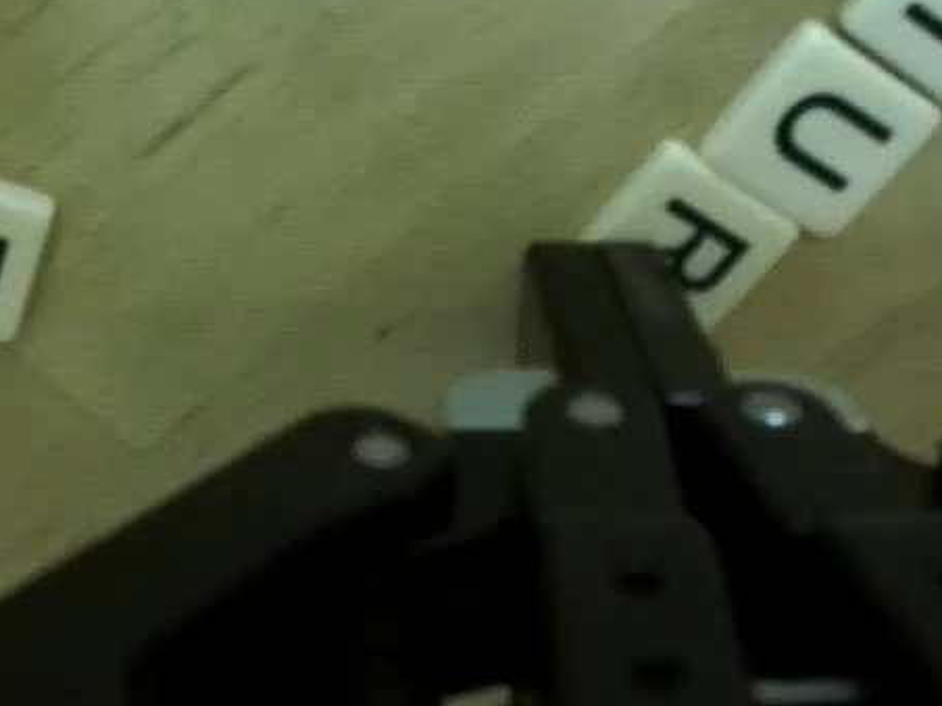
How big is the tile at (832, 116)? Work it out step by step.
Real size ≈ 1.8 cm
Edge pixels: (765, 201), (875, 65)
Size in pixels = √((875 − 765)² + (201 − 65)²) = 175 px
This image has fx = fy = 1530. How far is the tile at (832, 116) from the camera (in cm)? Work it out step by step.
Distance from the camera = focal length × real size ÷ size in pixels = 1530 × 1.8 ÷ 175 = 15.7 cm
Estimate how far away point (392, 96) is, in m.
0.164
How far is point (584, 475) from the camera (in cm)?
11.7
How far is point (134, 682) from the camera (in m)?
0.094
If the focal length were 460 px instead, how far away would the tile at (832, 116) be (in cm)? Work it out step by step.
Distance from the camera = focal length × real size ÷ size in pixels = 460 × 1.8 ÷ 175 = 4.7 cm
